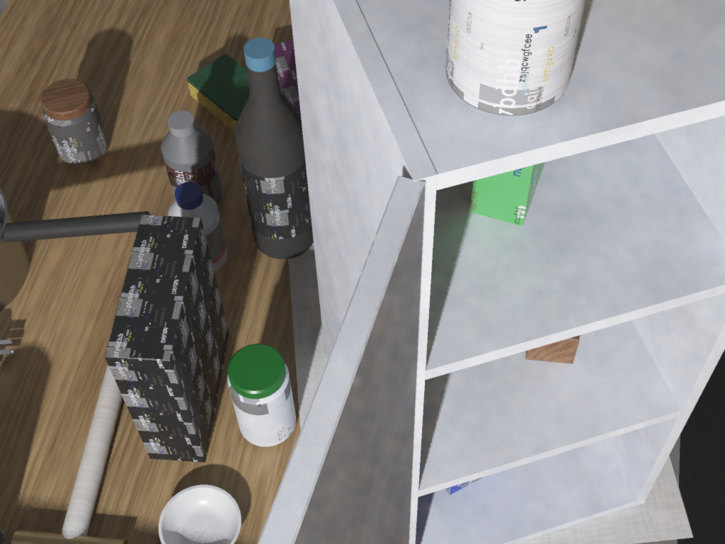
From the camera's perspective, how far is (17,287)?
3.957 ft

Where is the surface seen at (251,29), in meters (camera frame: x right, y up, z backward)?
(-0.158, 0.345, -1.464)

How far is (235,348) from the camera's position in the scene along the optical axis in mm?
1163

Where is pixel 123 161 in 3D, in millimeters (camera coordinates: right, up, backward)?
(-308, 143, -1327)

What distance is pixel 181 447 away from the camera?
1.056 metres

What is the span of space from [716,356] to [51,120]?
0.840 meters

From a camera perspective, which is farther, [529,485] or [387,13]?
[529,485]

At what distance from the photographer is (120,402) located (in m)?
1.109

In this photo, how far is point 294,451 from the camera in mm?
428

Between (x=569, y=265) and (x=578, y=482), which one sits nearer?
(x=569, y=265)

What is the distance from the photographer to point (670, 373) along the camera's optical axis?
87.3 cm

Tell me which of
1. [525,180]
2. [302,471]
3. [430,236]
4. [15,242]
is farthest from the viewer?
[15,242]

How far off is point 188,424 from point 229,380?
58 mm

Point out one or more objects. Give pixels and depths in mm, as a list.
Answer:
- box [170, 338]: 921 mm
- bottle [272, 159]: 1083 mm

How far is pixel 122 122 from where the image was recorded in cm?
136.5

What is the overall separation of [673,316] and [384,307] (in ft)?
1.424

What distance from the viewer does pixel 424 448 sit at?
0.858 metres

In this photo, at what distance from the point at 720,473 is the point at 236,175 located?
96.4cm
